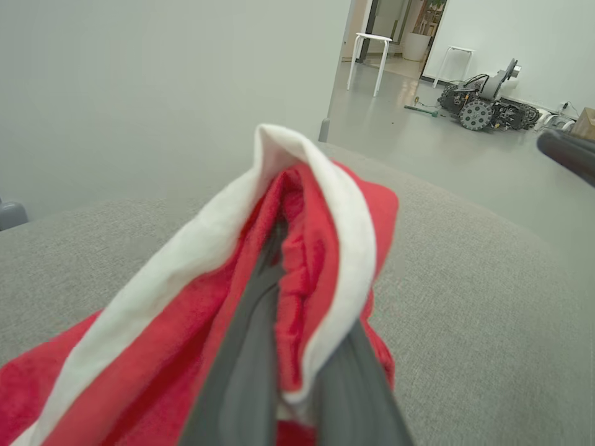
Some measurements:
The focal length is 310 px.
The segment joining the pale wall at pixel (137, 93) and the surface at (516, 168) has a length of 233.3 cm.
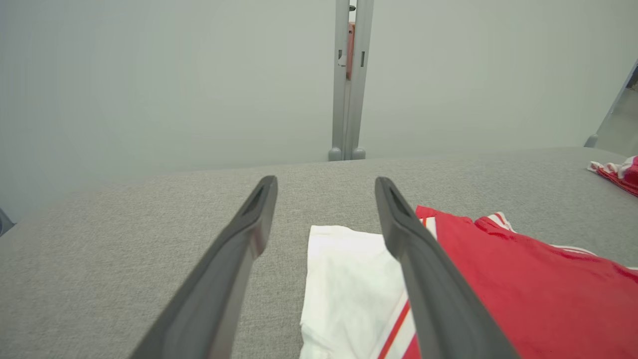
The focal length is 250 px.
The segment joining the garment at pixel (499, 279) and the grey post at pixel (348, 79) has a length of 54.8 cm.
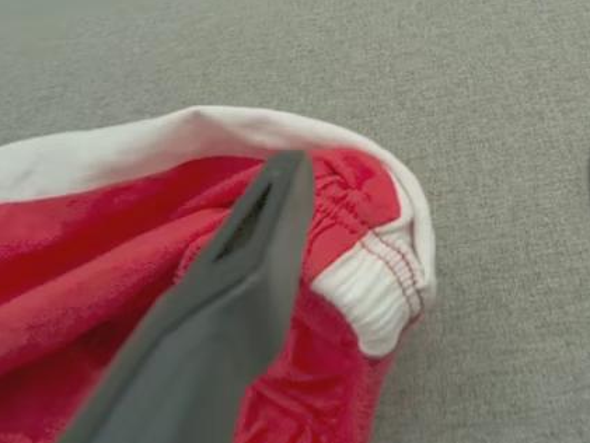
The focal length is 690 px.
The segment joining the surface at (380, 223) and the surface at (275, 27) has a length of 21.8 cm.
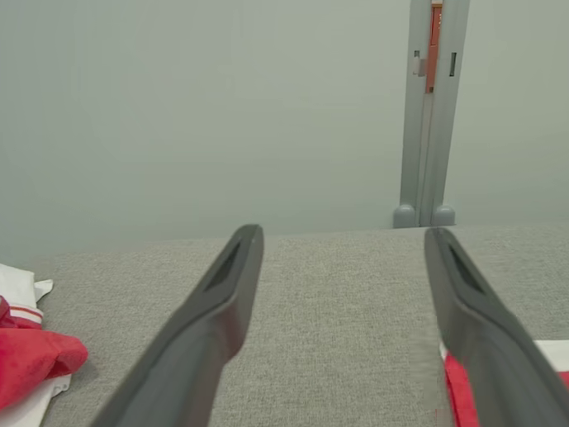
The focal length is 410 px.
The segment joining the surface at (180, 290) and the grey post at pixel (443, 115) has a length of 49.1 cm.
